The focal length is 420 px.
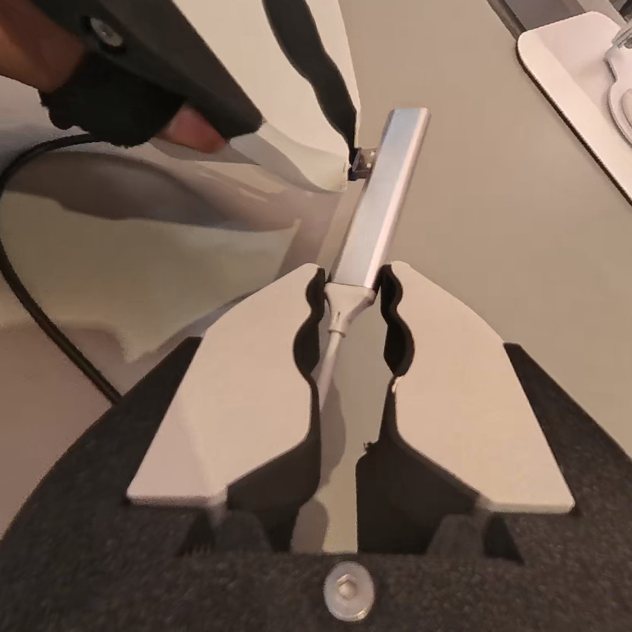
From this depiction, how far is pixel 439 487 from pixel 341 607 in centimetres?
2.3

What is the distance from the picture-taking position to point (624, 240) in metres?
0.272

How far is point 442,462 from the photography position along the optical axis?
2.66 inches

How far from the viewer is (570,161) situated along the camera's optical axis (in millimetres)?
282

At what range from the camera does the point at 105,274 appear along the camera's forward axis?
171mm

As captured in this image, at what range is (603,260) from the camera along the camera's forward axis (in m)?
0.259

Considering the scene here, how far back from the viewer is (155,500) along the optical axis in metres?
0.066

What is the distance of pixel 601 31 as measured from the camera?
348 millimetres

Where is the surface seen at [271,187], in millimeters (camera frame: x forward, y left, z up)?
(205, 21, 63)

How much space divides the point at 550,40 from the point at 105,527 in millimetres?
421

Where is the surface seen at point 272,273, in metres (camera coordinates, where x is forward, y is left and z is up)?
(0.191, 0.019, 0.020)

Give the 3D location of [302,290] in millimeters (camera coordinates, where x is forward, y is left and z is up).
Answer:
(112, 3, 7)

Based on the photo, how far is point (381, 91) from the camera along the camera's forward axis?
0.248 meters

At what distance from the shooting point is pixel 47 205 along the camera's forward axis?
0.173 metres

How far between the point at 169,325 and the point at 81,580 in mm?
122
